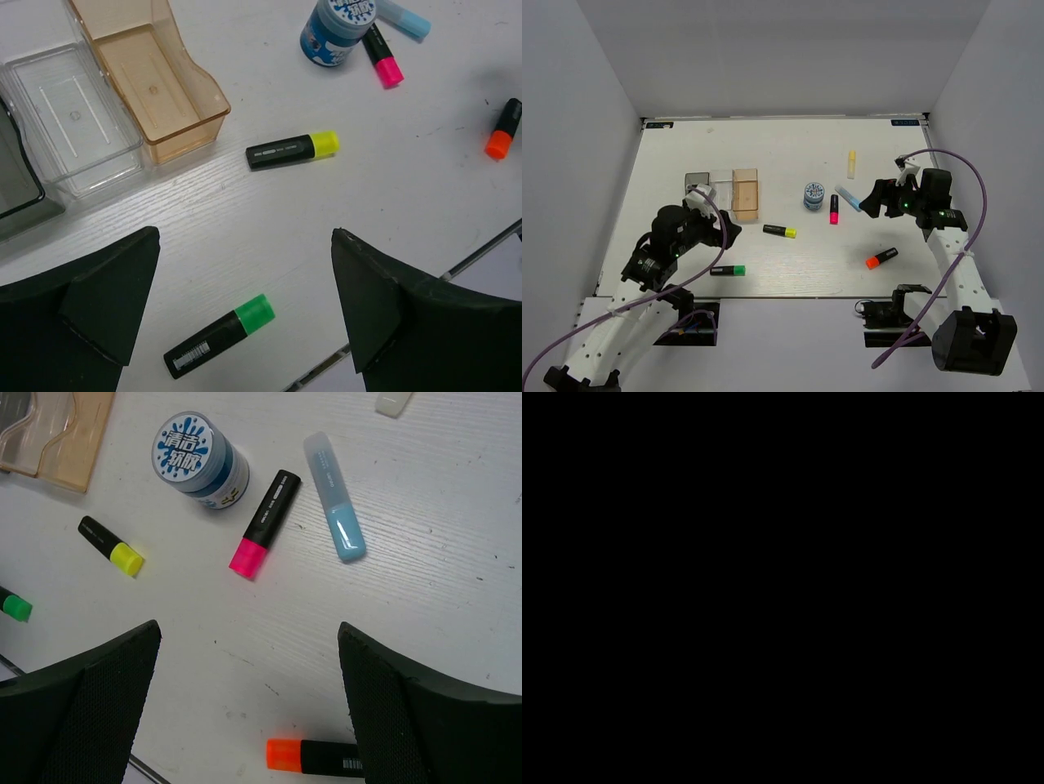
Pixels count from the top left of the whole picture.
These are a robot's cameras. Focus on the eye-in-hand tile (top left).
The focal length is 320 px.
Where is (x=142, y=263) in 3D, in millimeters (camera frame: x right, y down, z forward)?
(-46, 26, 130)

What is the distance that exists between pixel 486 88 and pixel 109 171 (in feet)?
1.70

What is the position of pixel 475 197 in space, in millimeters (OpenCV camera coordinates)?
(285, -1, 410)

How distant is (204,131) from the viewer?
0.30 meters

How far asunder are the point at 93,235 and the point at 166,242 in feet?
0.21

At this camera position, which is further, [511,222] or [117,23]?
[511,222]

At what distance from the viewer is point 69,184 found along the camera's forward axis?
29.5 centimetres

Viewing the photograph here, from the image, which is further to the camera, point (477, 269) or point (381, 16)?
point (381, 16)

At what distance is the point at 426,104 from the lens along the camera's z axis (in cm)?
42.4

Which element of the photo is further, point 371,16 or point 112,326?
point 371,16

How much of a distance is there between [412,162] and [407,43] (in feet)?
0.58

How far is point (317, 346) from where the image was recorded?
32.0 cm

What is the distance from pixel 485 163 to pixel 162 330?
1.474ft

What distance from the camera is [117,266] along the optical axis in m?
0.11

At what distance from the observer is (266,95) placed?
368 mm

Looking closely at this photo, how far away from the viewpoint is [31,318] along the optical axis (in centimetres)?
6.8

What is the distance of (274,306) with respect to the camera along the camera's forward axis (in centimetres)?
31.8
